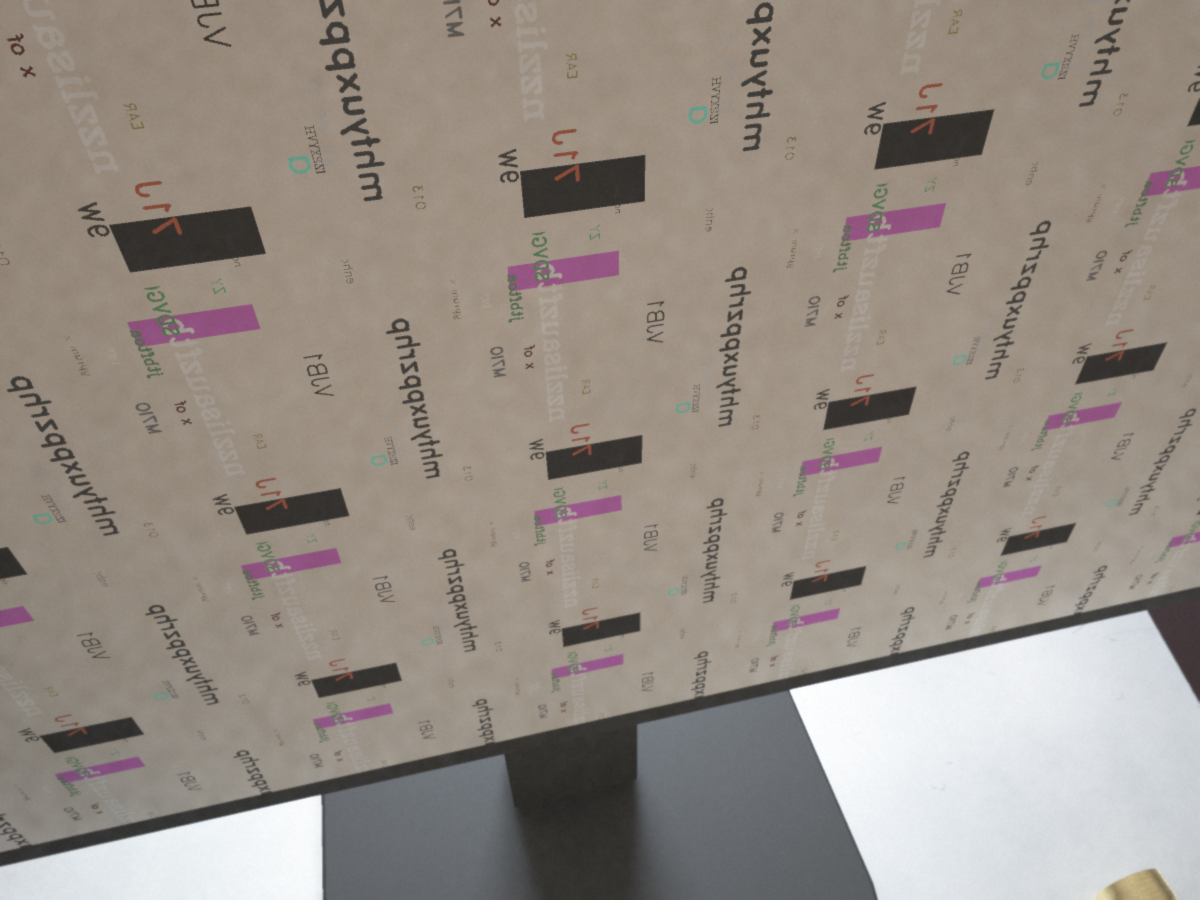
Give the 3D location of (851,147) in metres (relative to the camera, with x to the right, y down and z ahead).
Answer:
(0.055, -0.067, 0.203)

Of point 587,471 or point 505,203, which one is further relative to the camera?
point 587,471

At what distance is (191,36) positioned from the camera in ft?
0.519

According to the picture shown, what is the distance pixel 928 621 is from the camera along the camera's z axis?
35.1 cm

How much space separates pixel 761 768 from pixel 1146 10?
0.321 metres

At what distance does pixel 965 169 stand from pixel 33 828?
34.9 cm

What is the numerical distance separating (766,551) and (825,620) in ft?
0.179

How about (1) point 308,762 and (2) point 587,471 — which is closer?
(2) point 587,471

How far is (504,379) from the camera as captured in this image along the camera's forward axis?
0.737 ft

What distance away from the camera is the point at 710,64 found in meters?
0.182

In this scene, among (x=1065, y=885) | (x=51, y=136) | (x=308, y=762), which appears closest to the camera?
(x=51, y=136)

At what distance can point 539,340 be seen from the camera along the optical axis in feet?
0.718

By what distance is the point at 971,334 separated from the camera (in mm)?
251

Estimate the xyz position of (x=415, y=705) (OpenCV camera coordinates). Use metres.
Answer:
(-0.062, 0.086, 0.311)

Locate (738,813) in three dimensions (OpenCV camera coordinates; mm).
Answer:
(59, 156, 395)

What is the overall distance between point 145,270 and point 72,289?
0.015m

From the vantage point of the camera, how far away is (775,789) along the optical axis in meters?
0.402

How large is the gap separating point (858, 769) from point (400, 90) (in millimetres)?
360

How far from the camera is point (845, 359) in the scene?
0.246m

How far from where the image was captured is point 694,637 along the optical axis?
32.2cm

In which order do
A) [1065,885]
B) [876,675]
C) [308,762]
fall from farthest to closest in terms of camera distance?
[876,675] → [1065,885] → [308,762]

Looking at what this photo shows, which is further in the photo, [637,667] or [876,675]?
[876,675]

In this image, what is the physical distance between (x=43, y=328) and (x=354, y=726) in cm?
17.3
